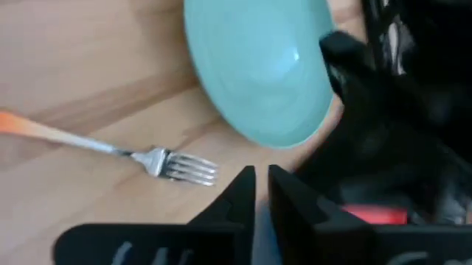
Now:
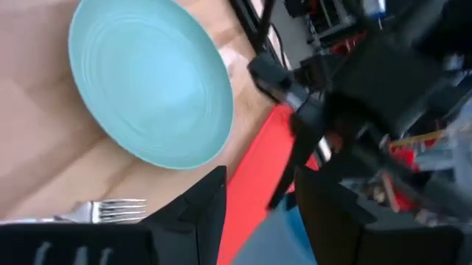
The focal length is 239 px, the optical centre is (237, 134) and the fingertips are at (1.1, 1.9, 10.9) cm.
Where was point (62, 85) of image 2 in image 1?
[169, 17]
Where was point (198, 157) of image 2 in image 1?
[280, 138]
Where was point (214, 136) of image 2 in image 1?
[303, 123]
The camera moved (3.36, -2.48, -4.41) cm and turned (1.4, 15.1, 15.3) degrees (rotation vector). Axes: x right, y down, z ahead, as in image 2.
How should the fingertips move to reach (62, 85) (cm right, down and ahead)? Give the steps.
In image 1: (169, 17)
Lens distortion: small
With the camera's turn undone = (169, 17) rotated by (-1.4, -15.1, -15.3) degrees = (62, 42)
Parallax in y = 42 - 85 = -43 px
Pixels from centre = 42 - 134 = -92 px
Depth = (focal length * move down - pixels from centre * move ahead) / parallax = (239 * (-2.48) - (-92) * (-4.41)) / (-43) = (-592.72 - 405.72) / (-43) = -998.44 / (-43) = 23.2 cm
Right of the camera ~ -17.2 cm
Down from the camera ~ -4.8 cm
Offset = (right, down, depth) - fingertips = (-17.2, -4.8, 23.2) - (1.1, 1.9, 10.9) = (-18.3, -6.7, 12.3) cm
Between the fingers? no
